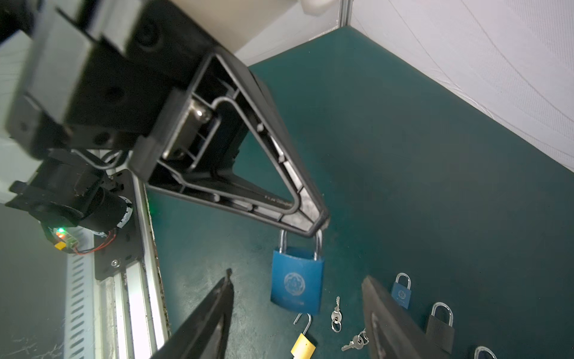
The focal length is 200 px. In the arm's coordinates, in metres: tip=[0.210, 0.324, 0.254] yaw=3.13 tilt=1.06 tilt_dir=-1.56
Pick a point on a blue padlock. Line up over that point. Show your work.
Blue padlock: at (296, 287)
Going straight down, the gripper lands at: (295, 288)
Gap right in the image ~ 0.001 m
Gap up in the image ~ 0.000 m
Image right, in the arm's axes = (cos(yaw), sin(yaw)) = (cos(3.13), sin(3.13)) = (-1.000, 0.012)
Image up, in the arm's axes = (-sin(yaw), cos(yaw)) = (-0.012, -1.000)
Move = gap right * image right + gap up * image up = 0.001 * (-1.000, 0.012) + 0.000 * (-0.012, -1.000) = (-0.001, 0.000) m
Goal = tip + move = (0.210, 0.324) + (-0.001, 0.000) = (0.209, 0.324) m
Distance to move = sqrt((-0.001)**2 + 0.000**2) = 0.001 m
Already lined up (within 0.02 m)? 0.001 < 0.02, so yes
